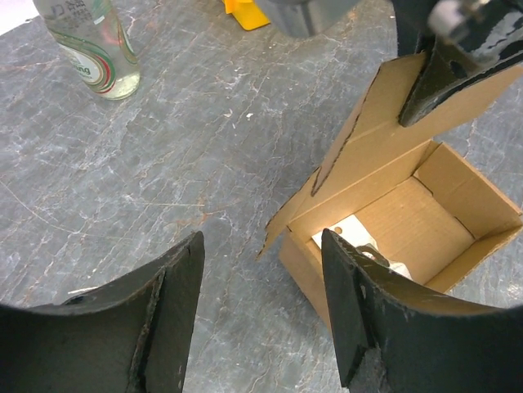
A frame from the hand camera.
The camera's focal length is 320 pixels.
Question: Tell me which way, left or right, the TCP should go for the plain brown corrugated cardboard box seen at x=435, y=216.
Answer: Right

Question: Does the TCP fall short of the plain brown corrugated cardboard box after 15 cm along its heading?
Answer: No

